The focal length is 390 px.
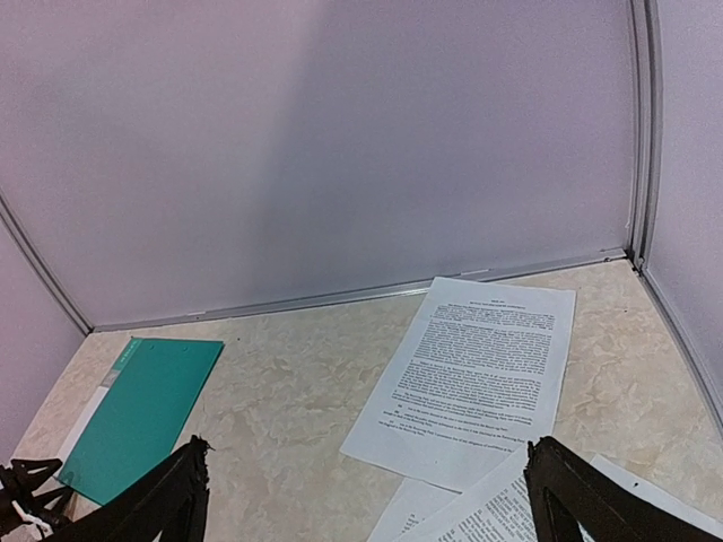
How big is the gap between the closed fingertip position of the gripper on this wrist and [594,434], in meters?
0.33

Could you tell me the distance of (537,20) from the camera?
350 mm

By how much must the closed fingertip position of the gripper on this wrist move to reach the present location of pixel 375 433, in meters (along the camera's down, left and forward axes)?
(0.125, -0.012, 0.302)

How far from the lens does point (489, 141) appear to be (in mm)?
450

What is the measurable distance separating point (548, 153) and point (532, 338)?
0.778ft

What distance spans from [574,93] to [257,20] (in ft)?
1.31

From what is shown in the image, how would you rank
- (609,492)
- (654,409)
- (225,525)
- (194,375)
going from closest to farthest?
(609,492)
(654,409)
(225,525)
(194,375)

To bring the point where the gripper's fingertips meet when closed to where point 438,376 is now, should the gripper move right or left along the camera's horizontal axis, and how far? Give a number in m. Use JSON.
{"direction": "right", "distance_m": 0.087}

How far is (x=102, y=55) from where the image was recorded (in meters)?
0.42

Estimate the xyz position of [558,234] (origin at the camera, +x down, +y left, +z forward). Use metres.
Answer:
(-0.052, -0.286, 0.514)

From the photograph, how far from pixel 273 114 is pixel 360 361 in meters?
0.34

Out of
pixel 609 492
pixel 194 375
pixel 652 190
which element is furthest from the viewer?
pixel 194 375

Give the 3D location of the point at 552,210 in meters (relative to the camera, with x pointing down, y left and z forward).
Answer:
(-0.084, -0.266, 0.494)

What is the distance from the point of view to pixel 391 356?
1.573 ft

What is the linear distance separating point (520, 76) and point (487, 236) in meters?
0.23

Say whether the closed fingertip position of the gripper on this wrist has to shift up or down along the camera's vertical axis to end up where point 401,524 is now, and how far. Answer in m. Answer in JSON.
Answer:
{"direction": "down", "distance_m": 0.183}

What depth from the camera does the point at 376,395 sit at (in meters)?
0.43

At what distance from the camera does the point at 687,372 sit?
0.31 m

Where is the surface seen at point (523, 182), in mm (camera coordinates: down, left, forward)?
(-117, -214, 476)

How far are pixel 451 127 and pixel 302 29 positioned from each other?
218 mm

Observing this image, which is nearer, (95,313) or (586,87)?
(586,87)

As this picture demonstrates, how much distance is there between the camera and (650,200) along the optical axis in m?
0.44

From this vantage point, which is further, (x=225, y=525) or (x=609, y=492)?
(x=225, y=525)

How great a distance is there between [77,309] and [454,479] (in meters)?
0.93

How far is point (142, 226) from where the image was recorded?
59.8 centimetres

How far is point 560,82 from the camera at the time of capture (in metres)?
0.39

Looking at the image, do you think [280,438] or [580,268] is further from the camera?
[580,268]
